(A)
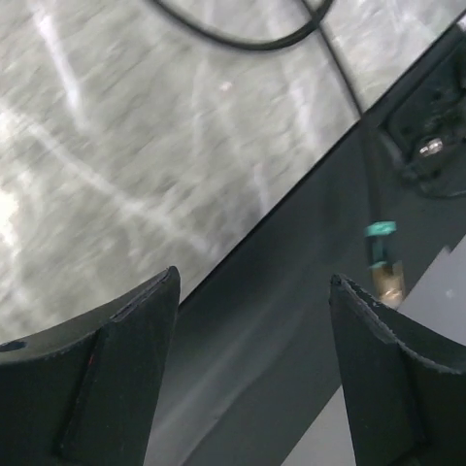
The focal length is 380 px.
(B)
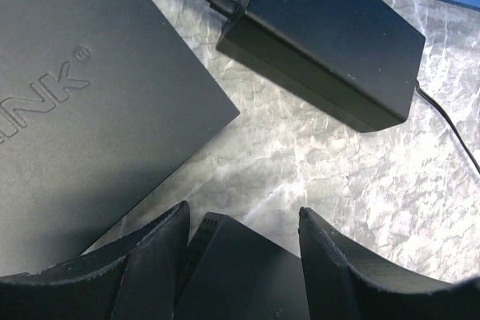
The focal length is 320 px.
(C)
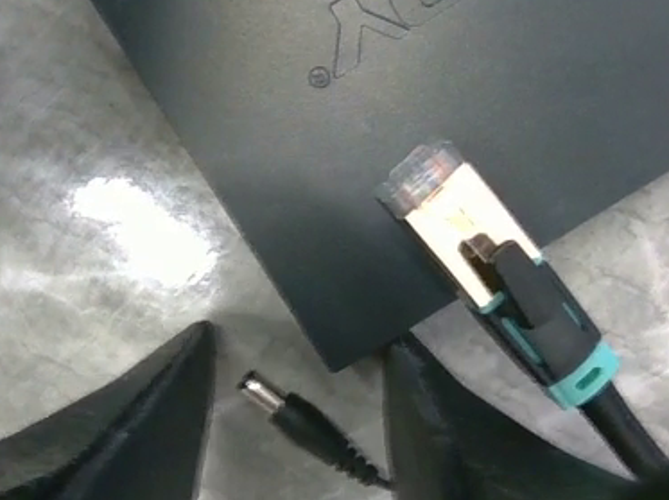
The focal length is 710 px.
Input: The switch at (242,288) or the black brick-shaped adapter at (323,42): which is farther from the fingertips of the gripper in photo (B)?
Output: black brick-shaped adapter
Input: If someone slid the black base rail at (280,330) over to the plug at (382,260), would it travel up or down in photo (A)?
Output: up
